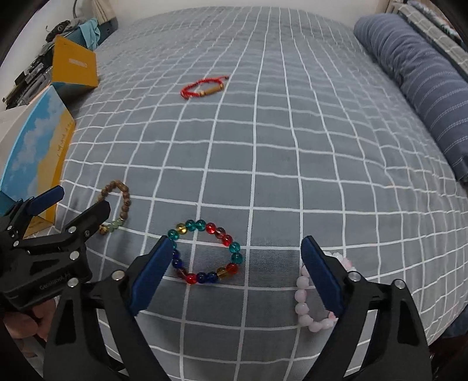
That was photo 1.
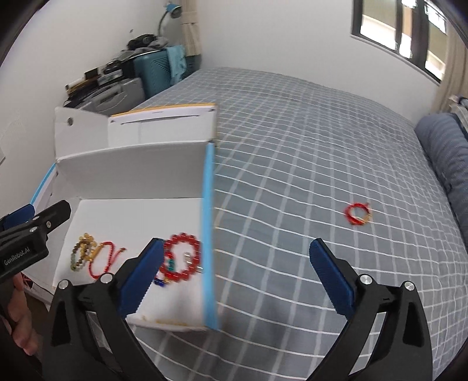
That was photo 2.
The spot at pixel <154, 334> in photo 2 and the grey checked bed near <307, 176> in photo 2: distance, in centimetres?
approximately 41.3 cm
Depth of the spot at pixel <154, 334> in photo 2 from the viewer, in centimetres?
approximately 16.0 cm
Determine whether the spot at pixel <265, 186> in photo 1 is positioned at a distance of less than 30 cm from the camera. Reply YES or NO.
YES
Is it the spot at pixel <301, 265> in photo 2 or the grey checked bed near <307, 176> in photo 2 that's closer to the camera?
the spot at pixel <301, 265> in photo 2
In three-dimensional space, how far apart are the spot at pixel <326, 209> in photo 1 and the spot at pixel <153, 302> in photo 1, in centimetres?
approximately 18.8 cm
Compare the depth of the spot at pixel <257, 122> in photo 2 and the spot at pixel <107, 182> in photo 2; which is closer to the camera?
the spot at pixel <107, 182> in photo 2
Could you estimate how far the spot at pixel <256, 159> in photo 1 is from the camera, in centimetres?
approximately 19.2 cm
